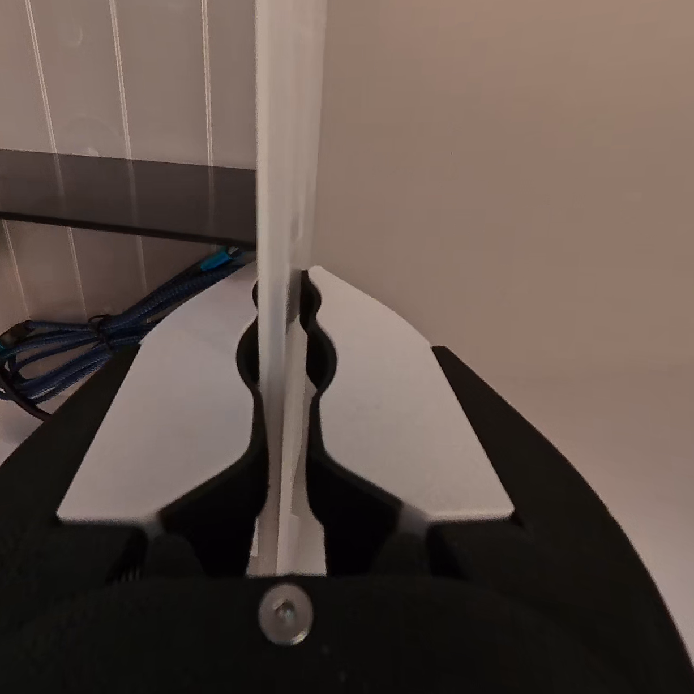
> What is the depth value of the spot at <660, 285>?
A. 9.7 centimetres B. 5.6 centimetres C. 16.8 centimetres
C
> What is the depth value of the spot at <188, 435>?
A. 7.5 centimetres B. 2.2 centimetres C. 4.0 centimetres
A
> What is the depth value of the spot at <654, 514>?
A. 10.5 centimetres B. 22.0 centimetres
B
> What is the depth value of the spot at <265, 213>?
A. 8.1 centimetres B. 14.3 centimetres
A
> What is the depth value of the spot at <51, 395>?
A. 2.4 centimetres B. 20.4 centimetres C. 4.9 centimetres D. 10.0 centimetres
B
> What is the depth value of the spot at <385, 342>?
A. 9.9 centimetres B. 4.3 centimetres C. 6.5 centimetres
A
